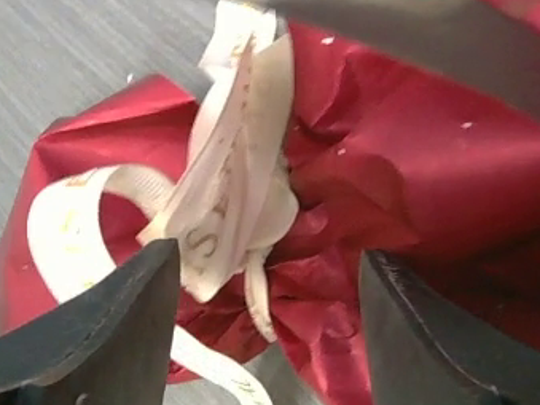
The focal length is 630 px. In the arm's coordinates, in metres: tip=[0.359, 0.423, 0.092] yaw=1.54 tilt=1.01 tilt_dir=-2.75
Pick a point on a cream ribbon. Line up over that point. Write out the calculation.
Cream ribbon: pixel (231, 206)
Spot straight below the gripper: (320, 252)
Gap right in the image: about -0.014 m
Gap up in the image: about 0.013 m
Image right, in the arm's axes = (cos(yaw), sin(yaw)) = (cos(1.54), sin(1.54)) = (0.031, 1.000)
Image up, in the arm's axes = (-sin(yaw), cos(yaw)) = (-1.000, 0.031)
Move = gap right * image right + gap up * image up = -0.014 * (0.031, 1.000) + 0.013 * (-1.000, 0.031) = (-0.013, -0.014) m
New position = tip + move = (0.359, 0.423) + (-0.013, -0.014) = (0.346, 0.409) m
Length of the move = sqrt((-0.013)^2 + (-0.014)^2) = 0.019 m
Lined up already (within 0.02 m)? 0.019 < 0.02, so yes
